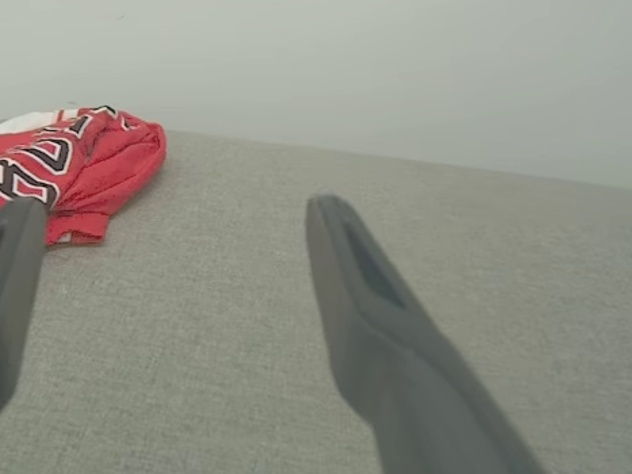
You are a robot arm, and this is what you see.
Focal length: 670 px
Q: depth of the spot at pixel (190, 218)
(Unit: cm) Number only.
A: 40.5
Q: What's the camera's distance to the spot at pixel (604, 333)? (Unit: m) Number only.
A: 0.361
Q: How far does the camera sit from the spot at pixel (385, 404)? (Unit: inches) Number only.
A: 3.1
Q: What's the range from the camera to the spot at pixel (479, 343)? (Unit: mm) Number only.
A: 339
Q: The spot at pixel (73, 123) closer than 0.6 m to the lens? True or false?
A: True.
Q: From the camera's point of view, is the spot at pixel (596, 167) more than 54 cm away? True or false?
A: True.
